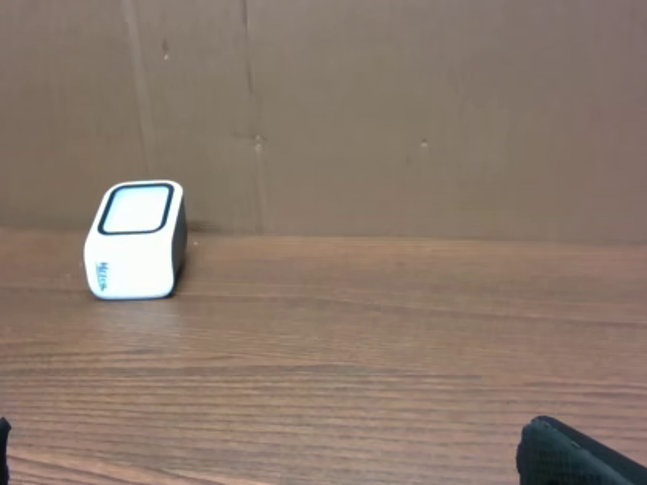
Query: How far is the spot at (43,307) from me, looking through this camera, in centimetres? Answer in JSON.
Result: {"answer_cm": 49.2}
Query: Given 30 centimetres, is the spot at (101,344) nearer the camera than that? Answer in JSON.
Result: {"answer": false}
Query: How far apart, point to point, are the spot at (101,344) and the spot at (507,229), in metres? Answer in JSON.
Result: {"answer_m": 0.459}
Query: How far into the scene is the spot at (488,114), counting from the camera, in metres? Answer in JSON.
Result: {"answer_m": 0.566}
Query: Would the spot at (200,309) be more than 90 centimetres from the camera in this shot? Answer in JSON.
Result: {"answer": false}
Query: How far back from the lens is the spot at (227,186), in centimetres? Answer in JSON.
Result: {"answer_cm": 63.8}
